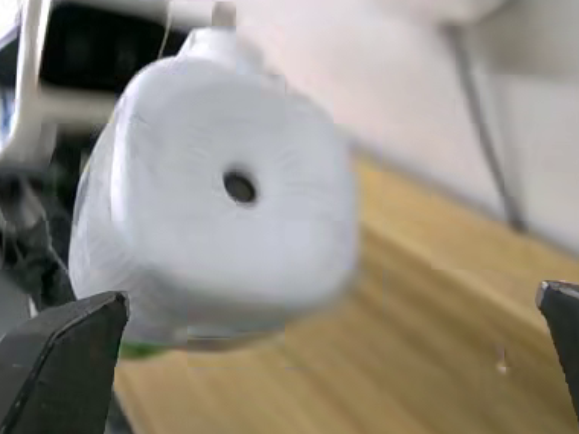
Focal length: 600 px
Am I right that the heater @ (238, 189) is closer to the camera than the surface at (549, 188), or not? yes
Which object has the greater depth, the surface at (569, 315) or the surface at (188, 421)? surface at (188, 421)
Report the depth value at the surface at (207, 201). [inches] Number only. 5
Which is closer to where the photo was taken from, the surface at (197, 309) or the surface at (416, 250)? surface at (197, 309)
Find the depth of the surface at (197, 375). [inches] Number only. 17
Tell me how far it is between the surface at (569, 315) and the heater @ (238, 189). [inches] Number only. 3
